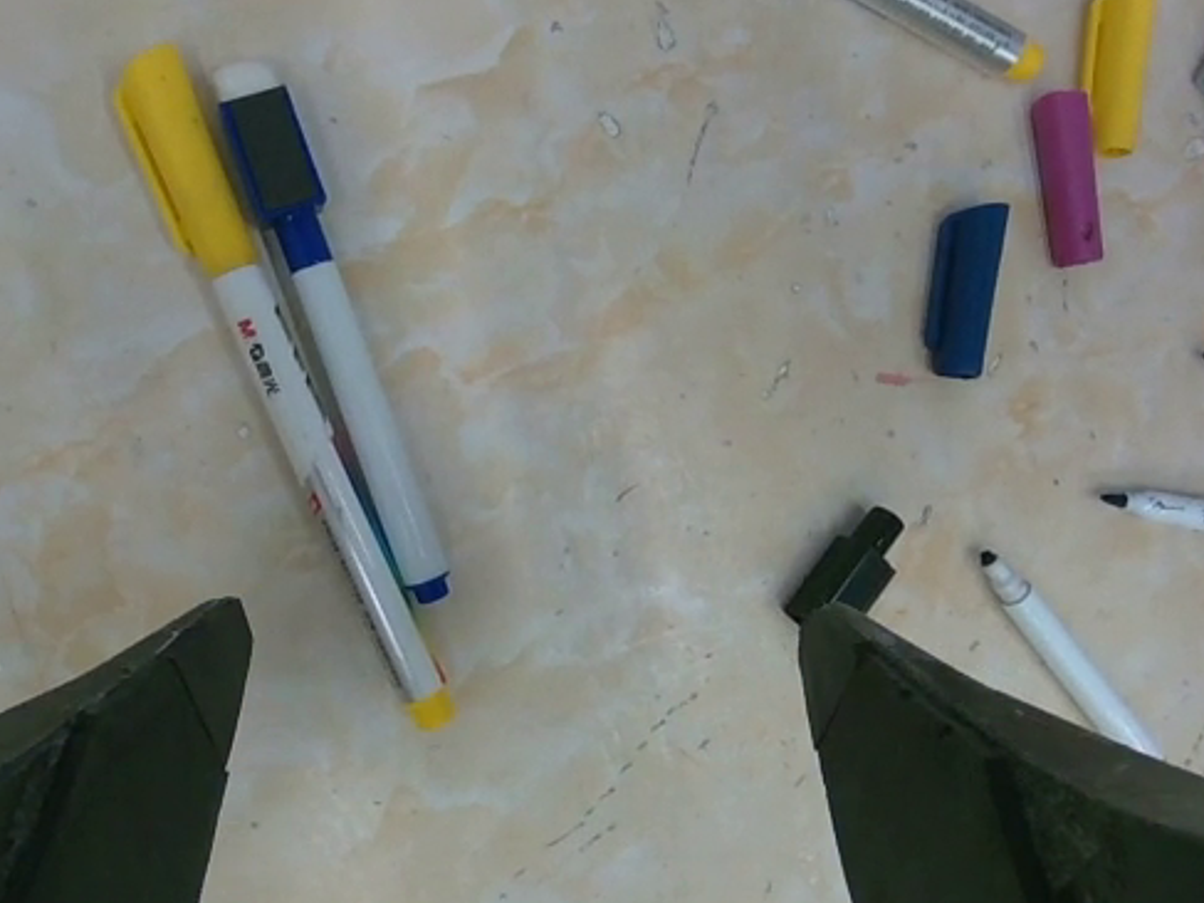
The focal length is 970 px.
- the long yellow cap at <154, 97> how wide
Measure in millimeters. Answer in JSON.
- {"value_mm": 14}
- Camera distance of the black cap at <851, 572> (millimeters)? Answer in JSON.
- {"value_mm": 222}
- Tell me how long the long yellow cap at <154, 97> is, end to end. Measure in millimeters. Answer in JSON.
- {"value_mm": 41}
- Depth to the shorter yellow cap at <1116, 48>, please. Measure in millimeters. Answer in JSON.
- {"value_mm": 235}
